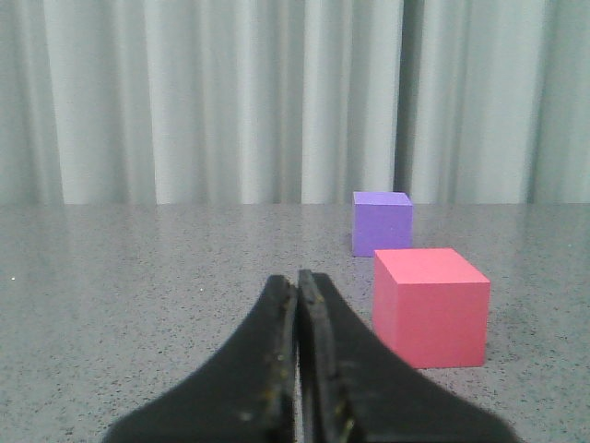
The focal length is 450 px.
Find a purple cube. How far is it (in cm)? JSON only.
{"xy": [382, 222], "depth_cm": 48.1}
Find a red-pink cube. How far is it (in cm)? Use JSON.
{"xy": [430, 305], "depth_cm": 28.8}
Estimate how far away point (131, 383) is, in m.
0.284
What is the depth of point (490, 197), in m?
0.733
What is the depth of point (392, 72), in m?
0.674
